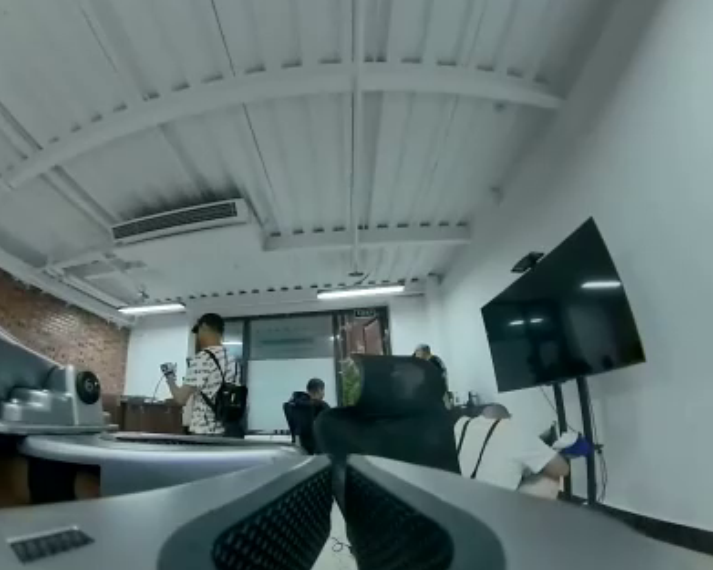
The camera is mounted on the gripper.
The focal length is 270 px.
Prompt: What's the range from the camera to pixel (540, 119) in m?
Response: 1.68

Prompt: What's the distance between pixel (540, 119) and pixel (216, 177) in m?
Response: 2.57

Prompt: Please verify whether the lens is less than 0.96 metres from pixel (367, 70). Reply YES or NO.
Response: NO

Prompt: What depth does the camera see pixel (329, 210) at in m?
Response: 2.67

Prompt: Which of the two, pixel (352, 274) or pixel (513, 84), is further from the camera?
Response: pixel (352, 274)

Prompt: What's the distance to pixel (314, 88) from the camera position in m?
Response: 1.41

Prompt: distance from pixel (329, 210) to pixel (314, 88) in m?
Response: 1.32

